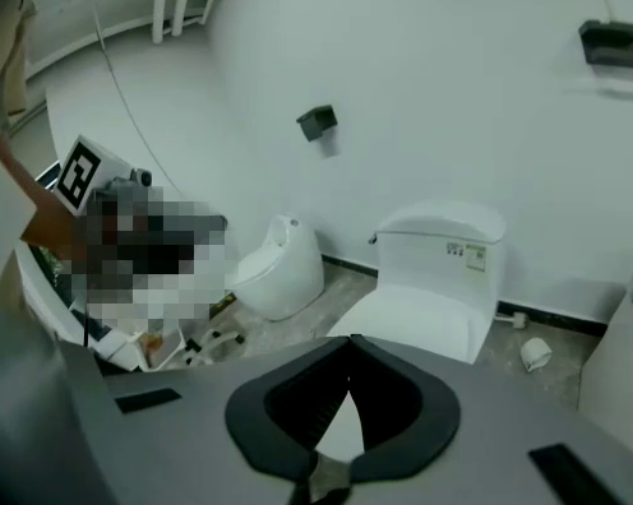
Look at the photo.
<question>What's the distance to the point at (363, 131) from the camera position in inches? Return JSON.</question>
<answer>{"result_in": 28.6}</answer>
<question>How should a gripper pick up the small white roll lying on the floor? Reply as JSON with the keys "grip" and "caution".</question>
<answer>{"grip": "Close the jaws gently around the sides of the roll and lift it straight up.", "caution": "Use light force so it isn't crushed, and avoid bumping the fixtures beside it."}</answer>
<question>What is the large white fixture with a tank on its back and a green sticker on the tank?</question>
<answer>It is a toilet.</answer>
<question>How far does the camera sit from the lid at (420, 319) in inches? Return JSON.</question>
<answer>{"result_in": 17.9}</answer>
<question>How much distance separates the camera from the point at (397, 74) in inches? Return JSON.</question>
<answer>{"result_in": 18.7}</answer>
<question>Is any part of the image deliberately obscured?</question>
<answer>Yes, an area on the left side is pixelated so its details can't be made out.</answer>
<question>how far away is the point at (363, 131) from the lid at (420, 319)
In inches, please. Return JSON.</question>
<answer>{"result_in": 30.0}</answer>
